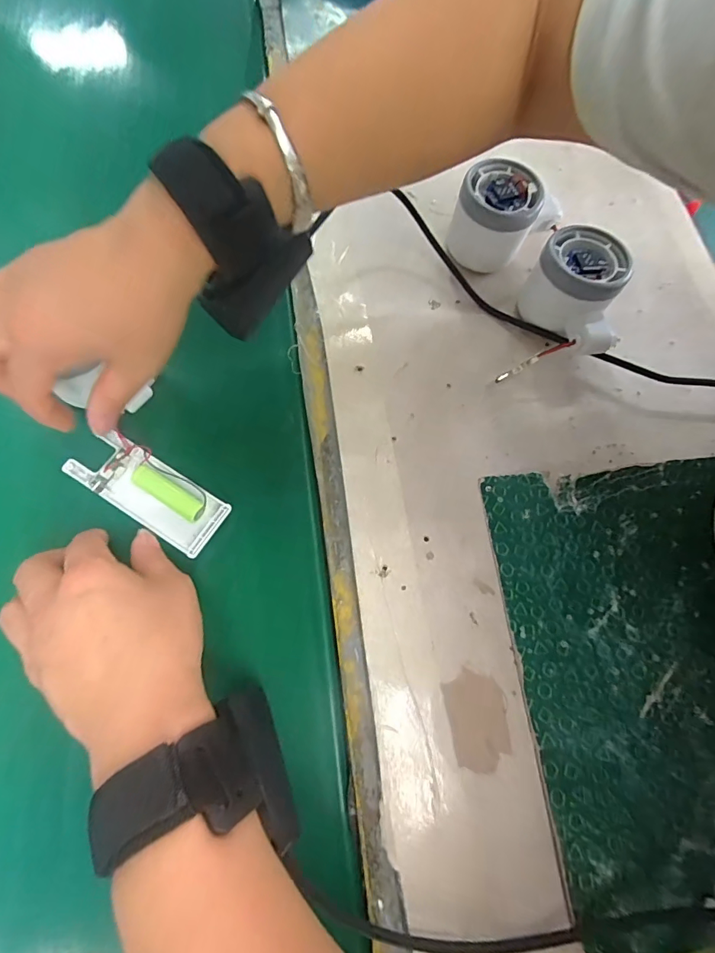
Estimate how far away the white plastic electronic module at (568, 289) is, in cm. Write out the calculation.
Opposite edges: (611, 234), (559, 334)
True span ≈ 8.0 cm
Span in pixels = √((611 − 559)² + (334 − 234)²) = 113 px
Focal length ≈ 440 px
Distance = focal length × true span ÷ span in pixels = 440 × 8.0 ÷ 113 = 31.2 cm
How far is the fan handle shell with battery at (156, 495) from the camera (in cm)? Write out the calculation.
Opposite edges: (68, 460), (202, 551)
True span ≈ 10.3 cm
Span in pixels = √((202 − 68)² + (551 − 460)²) = 162 px
Distance = focal length × true span ÷ span in pixels = 440 × 10.3 ÷ 162 = 28.0 cm
